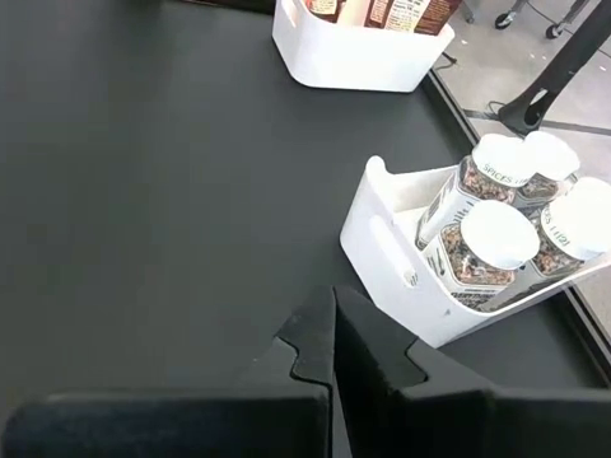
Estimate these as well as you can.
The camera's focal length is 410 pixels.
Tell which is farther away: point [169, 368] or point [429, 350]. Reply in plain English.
That's point [169, 368].

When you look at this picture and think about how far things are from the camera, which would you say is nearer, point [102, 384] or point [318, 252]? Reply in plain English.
Point [102, 384] sits closer.

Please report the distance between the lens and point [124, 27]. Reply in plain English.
Maybe 0.452 m.

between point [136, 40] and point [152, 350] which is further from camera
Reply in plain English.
That would be point [136, 40].

